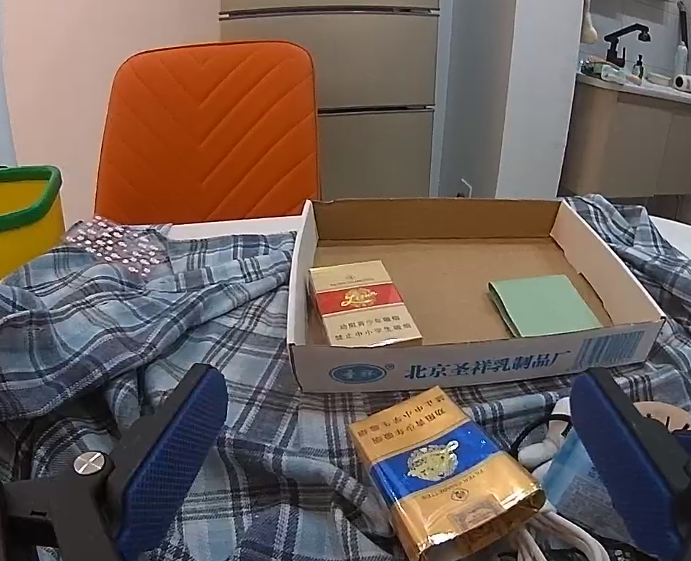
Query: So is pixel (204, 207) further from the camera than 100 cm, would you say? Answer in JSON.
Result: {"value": false}
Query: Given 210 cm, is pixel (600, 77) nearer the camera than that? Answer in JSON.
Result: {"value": true}
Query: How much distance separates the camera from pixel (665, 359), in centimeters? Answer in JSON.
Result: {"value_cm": 25.6}
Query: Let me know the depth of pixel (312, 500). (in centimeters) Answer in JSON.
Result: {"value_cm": 19.7}
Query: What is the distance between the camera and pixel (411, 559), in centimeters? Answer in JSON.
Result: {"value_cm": 14.6}
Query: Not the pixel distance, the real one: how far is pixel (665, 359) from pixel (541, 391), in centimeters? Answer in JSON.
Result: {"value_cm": 10.5}
